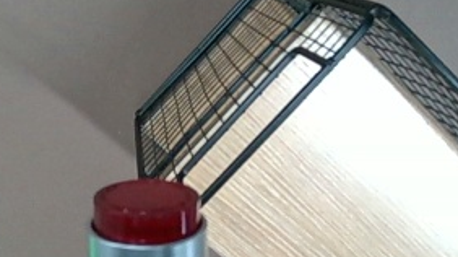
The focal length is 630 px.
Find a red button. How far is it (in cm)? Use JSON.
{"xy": [135, 210], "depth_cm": 13.1}
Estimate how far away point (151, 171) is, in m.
0.39
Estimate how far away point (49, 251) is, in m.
0.56
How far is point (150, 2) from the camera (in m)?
0.50
